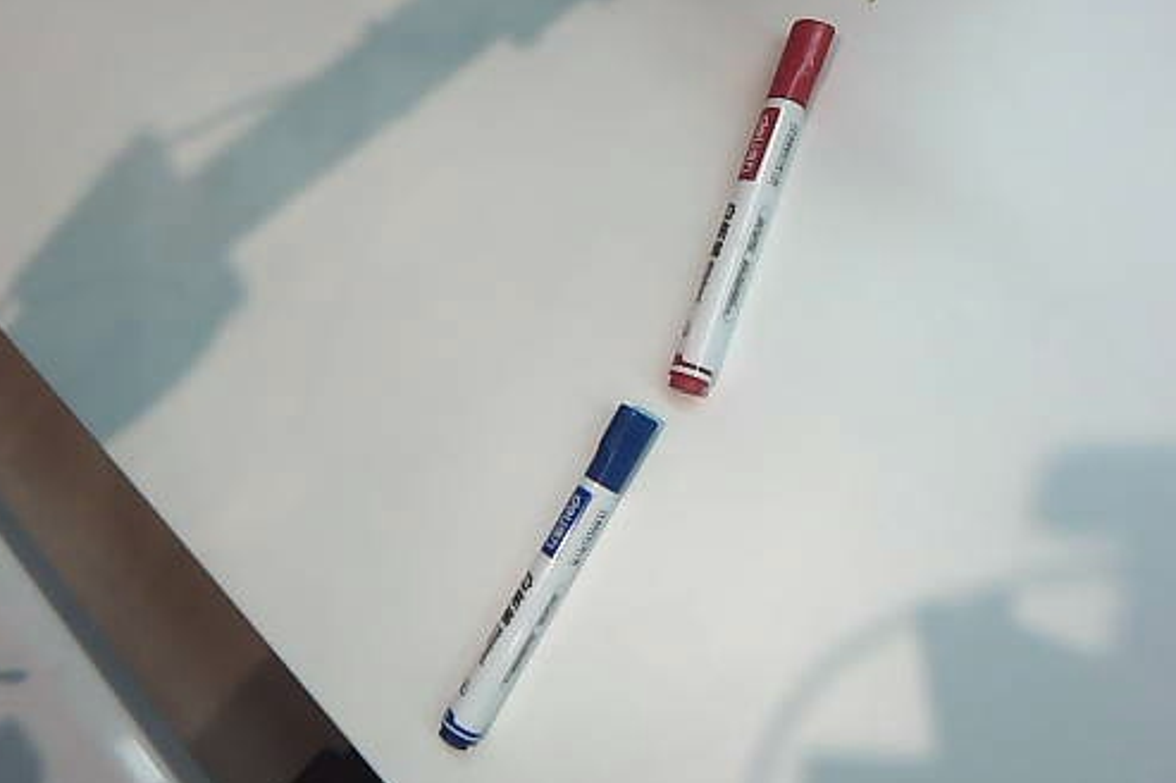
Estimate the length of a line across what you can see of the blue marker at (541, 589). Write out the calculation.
Physical span ≈ 14.5 cm
Edge pixels: (453, 746), (643, 411)
Span in pixels = √((643 - 453)² + (746 - 411)²) = 385 px
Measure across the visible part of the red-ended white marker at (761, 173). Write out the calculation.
Physical span ≈ 14.5 cm
Edge pixels: (687, 393), (814, 20)
Span in pixels = √((814 - 687)² + (393 - 20)²) = 394 px
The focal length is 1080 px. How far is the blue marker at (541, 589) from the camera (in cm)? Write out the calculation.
Distance from the camera = focal length · physical span / span in pixels = 1080 · 14.5 / 385 = 40.7 cm
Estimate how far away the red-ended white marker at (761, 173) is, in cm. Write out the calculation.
Distance from the camera = focal length · physical span / span in pixels = 1080 · 14.5 / 394 = 39.7 cm
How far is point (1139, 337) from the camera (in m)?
0.361
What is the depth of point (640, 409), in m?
0.403
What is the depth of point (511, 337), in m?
0.439
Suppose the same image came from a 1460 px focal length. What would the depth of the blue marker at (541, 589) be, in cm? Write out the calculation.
Distance from the camera = focal length · physical span / span in pixels = 1460 · 14.5 / 385 = 55.0 cm
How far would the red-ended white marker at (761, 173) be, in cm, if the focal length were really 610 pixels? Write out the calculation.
Distance from the camera = focal length · physical span / span in pixels = 610 · 14.5 / 394 = 22.4 cm
